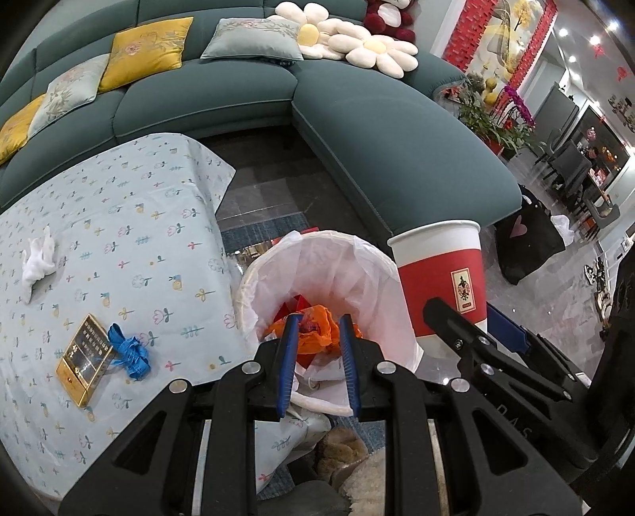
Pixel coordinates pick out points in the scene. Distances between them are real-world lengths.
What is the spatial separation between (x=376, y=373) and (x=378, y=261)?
295 mm

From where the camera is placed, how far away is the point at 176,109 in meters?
0.605

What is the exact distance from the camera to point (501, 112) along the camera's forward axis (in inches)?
63.11

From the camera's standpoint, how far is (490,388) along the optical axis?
0.065 m

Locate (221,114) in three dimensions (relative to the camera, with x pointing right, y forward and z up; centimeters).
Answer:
(-34.5, 71.5, 51.3)

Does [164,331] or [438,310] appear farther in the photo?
[164,331]

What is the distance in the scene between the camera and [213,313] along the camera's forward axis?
21.9cm

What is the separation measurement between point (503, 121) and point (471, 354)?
2733 mm

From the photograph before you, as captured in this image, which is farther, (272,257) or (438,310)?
(272,257)

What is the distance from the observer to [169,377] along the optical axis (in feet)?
0.579

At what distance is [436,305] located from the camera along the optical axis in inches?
5.08

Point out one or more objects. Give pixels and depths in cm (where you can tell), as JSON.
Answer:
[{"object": "crumpled white tissue", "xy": [38, 258]}, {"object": "cup", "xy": [441, 274], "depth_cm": 13.5}, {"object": "gold box", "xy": [83, 359]}, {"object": "blue ribbon", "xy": [129, 351], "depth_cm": 16.4}, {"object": "floral tablecloth", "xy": [119, 222], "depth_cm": 24.4}]

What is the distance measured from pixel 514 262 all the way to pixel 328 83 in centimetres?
115.4

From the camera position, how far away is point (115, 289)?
20.3 centimetres

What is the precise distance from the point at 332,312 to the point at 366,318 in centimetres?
8.1

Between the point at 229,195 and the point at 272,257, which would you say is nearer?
the point at 272,257

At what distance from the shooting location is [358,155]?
57.4cm

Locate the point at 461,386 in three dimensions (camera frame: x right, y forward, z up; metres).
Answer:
(0.047, 0.062, -0.042)
